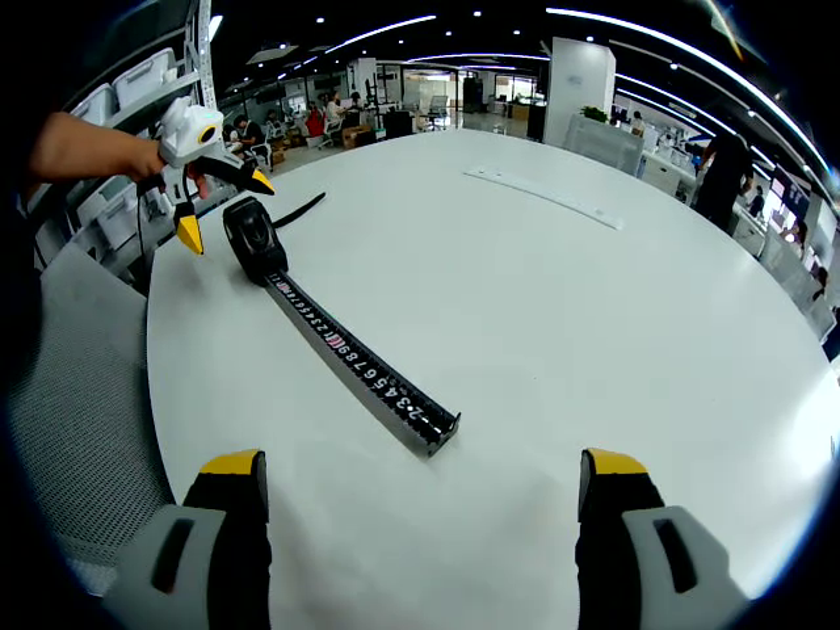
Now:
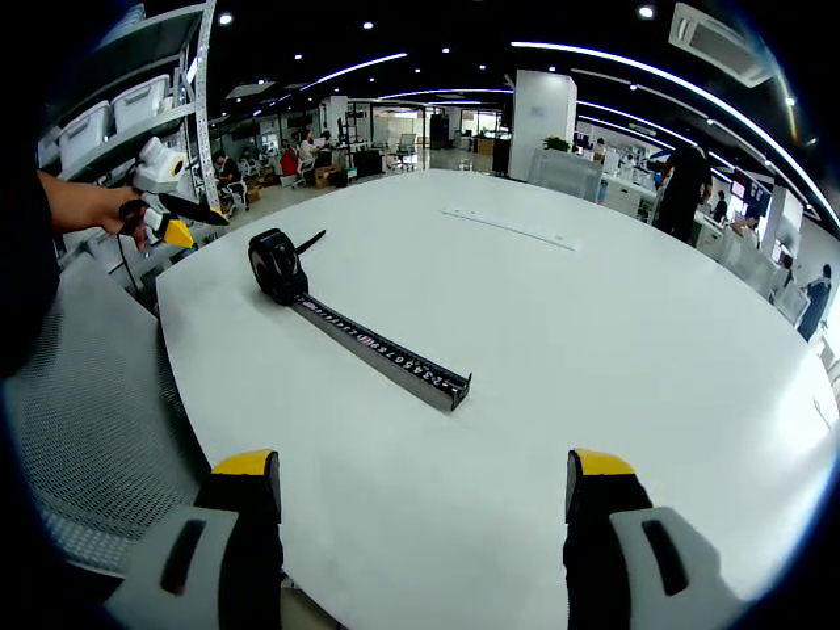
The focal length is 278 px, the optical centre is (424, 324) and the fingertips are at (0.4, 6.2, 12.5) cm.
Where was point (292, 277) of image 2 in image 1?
[265, 253]
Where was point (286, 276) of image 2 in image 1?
[258, 252]
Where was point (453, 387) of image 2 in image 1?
[436, 426]
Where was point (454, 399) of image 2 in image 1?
[437, 442]
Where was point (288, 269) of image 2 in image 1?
[260, 244]
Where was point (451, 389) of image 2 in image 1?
[433, 429]
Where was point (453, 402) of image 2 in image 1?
[434, 446]
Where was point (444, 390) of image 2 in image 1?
[422, 428]
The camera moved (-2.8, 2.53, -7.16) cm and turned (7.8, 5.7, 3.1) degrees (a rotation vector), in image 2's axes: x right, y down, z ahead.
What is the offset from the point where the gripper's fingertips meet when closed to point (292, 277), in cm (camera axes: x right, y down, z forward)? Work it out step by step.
Same point in image 1: (265, 253)
Lens distortion: too large to triangulate
Estimated depth ~ 30.3 cm
Right of the camera ~ -15.9 cm
Down from the camera ~ -5.7 cm
Offset = (right, down, depth) - fingertips = (-15.9, -5.7, 30.3) - (0.4, 6.2, 12.5) = (-16.3, -11.9, 17.8) cm
Is that point where the fingertips would close? no
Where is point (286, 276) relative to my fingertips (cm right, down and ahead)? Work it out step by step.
Same point in image 1: (258, 252)
Lens distortion: too large to triangulate
Estimated depth ~ 29.8 cm
Right of the camera ~ -16.4 cm
Down from the camera ~ -5.8 cm
Offset = (right, down, depth) - fingertips = (-16.4, -5.8, 29.8) - (0.4, 6.2, 12.5) = (-16.8, -12.0, 17.3) cm
Is that point where the fingertips would close? no
